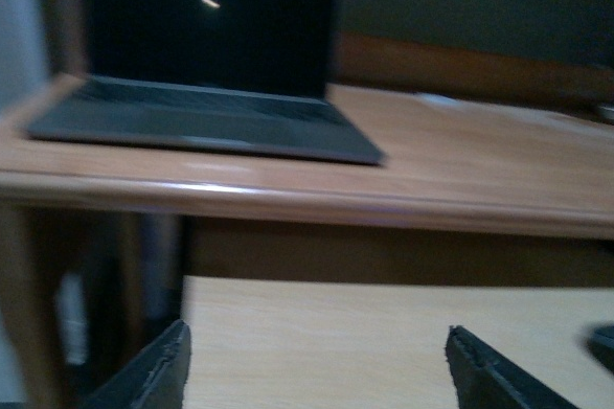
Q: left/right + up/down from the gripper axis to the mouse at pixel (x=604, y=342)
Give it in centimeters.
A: right 25.0cm, down 15.8cm
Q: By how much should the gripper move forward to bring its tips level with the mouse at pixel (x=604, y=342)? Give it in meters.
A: ~0.170m
